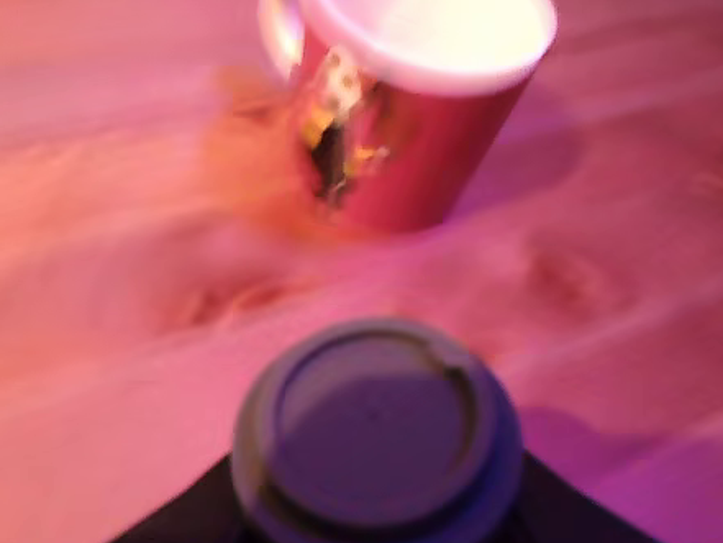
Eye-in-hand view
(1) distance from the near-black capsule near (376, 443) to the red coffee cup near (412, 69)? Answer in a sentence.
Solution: The near-black capsule near (376, 443) and the red coffee cup near (412, 69) sit about 0.15 m from each other.
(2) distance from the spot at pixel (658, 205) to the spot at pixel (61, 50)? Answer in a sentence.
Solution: The spot at pixel (658, 205) and the spot at pixel (61, 50) sit about 0.26 m from each other.
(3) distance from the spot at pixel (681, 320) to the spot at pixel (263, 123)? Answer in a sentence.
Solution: The spot at pixel (681, 320) and the spot at pixel (263, 123) sit about 0.18 m from each other.
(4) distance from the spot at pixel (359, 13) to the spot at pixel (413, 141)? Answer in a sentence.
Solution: The spot at pixel (359, 13) and the spot at pixel (413, 141) sit about 0.07 m from each other.
